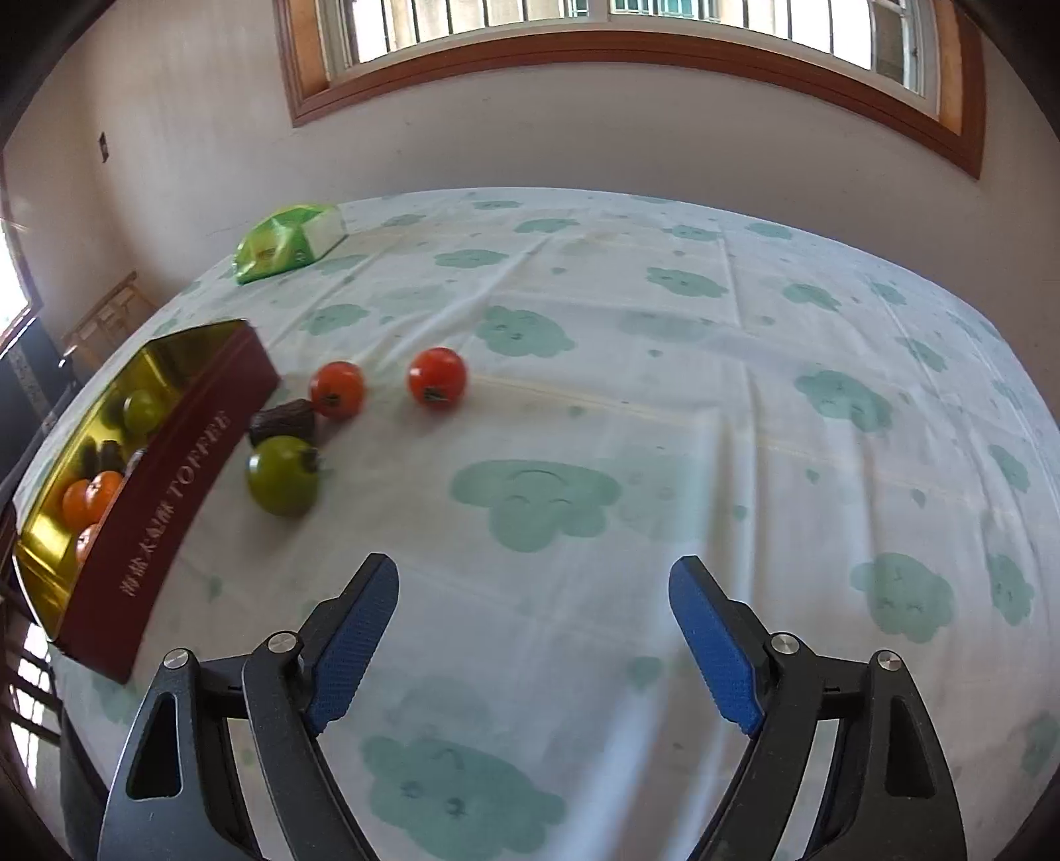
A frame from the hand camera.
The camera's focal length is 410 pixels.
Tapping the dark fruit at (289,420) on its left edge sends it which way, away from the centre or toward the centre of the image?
toward the centre
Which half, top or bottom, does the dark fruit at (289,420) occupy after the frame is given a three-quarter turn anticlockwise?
top
